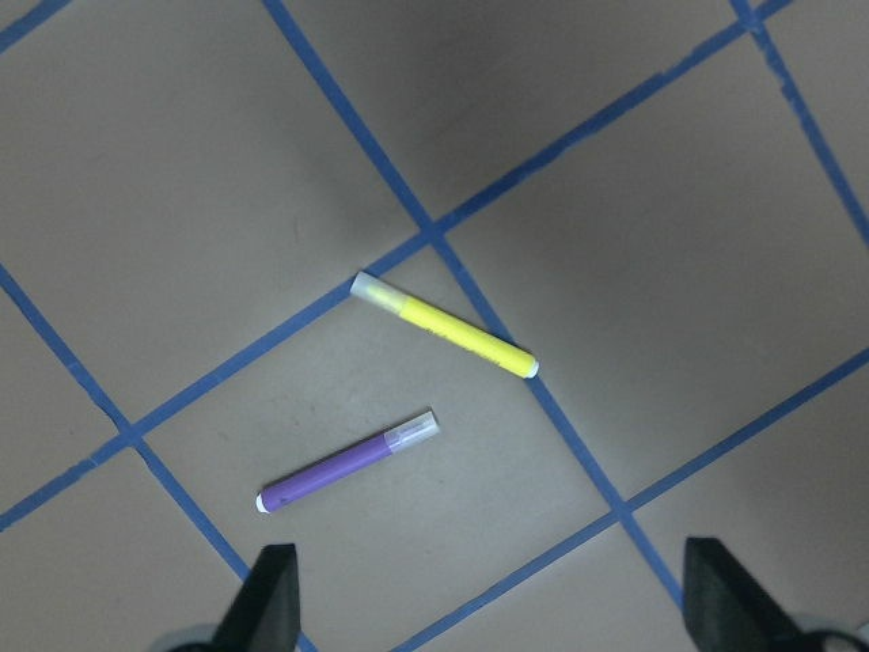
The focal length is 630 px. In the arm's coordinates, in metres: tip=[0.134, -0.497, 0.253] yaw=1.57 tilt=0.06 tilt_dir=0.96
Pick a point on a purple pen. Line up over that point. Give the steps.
Purple pen: at (378, 447)
Spot straight below the gripper: (440, 357)
Offset right in the picture ≈ -0.043 m
Offset up in the picture ≈ -0.057 m
Picture right, in the arm's axes = (cos(yaw), sin(yaw)) = (cos(1.57), sin(1.57)) = (0.001, 1.000)
Picture up, in the arm's axes = (-sin(yaw), cos(yaw)) = (-1.000, 0.001)
Move = offset right × picture right + offset up × picture up = -0.043 × (0.001, 1.000) + (-0.057) × (-1.000, 0.001) = (0.057, -0.043) m
New position = tip + move = (0.134, -0.497) + (0.057, -0.043) = (0.191, -0.540) m
Length of the move = √(0.057² + (-0.043)²) = 0.071 m
Lined up to begin with (within 0.02 m)? 0.071 ≥ 0.02, so no
